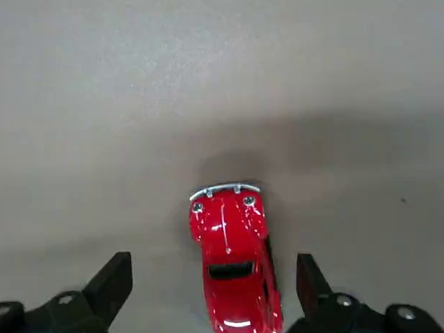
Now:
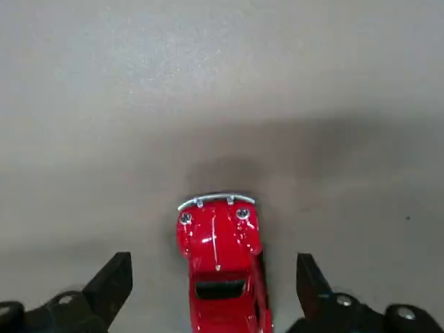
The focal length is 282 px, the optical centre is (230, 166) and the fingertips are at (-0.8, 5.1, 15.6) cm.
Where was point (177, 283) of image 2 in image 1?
[191, 269]
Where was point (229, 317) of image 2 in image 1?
[240, 296]
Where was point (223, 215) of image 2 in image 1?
[231, 203]
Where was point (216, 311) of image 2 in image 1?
[228, 291]
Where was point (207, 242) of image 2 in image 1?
[217, 229]
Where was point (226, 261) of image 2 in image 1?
[236, 245]
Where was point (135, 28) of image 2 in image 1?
[142, 32]
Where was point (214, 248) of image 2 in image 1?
[224, 234]
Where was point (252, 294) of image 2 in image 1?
[260, 275]
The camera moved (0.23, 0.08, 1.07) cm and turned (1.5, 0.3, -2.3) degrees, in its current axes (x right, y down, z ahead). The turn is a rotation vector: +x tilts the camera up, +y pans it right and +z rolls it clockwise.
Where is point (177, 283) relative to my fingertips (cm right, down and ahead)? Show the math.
Match in image 1: (191, 269)
Lens distortion: small
With the camera's turn undone = (191, 269) rotated by (-1.5, -0.3, 2.3) degrees = (185, 276)
Disparity in x = 185 - 177 = 8 px, too small to triangulate
Depth ≈ 18.2 cm
Right of the camera = (x - centre x) * depth / focal length = (177 - 230) * 18.2 / 282 = -3.4 cm
Down from the camera = (y - centre y) * depth / focal length = (283 - 166) * 18.2 / 282 = 7.6 cm
From the fingertips = (right, down, depth) - fingertips = (-3.4, 7.6, 18.2) - (-0.8, 5.1, 15.6) = (-2.6, 2.5, 2.6) cm
Between the fingers? no
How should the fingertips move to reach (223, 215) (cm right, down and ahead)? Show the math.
Match in image 1: (231, 203)
Lens distortion: small
With the camera's turn undone = (231, 203) rotated by (-1.5, -0.3, 2.3) degrees = (228, 211)
Disparity in x = 228 - 223 = 5 px, too small to triangulate
Depth ≈ 14.7 cm
Right of the camera = (x - centre x) * depth / focal length = (223 - 230) * 14.7 / 282 = -0.4 cm
Down from the camera = (y - centre y) * depth / focal length = (215 - 166) * 14.7 / 282 = 2.6 cm
From the fingertips = (right, down, depth) - fingertips = (-0.4, 2.6, 14.7) - (-0.8, 5.1, 15.6) = (0.4, -2.5, -0.9) cm
Between the fingers? no
